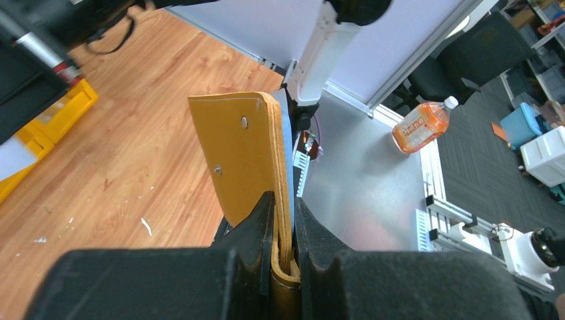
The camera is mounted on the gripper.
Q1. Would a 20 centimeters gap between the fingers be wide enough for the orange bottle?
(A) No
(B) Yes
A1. B

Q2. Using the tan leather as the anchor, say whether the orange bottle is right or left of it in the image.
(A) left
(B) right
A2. B

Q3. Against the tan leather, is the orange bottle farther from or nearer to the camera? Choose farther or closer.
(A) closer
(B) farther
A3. B

